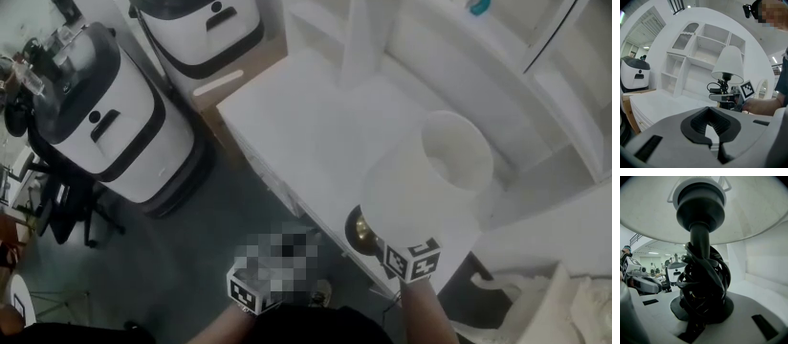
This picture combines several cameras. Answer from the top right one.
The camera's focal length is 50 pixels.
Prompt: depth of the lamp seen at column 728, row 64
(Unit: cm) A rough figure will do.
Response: Approximately 17 centimeters

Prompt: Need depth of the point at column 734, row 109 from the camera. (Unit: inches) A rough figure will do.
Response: Approximately 7 inches

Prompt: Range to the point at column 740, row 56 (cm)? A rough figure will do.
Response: Approximately 18 centimeters

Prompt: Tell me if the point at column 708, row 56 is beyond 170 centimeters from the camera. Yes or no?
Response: No

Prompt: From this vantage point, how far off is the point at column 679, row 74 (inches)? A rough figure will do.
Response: Approximately 20 inches

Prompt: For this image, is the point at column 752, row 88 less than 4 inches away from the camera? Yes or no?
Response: No

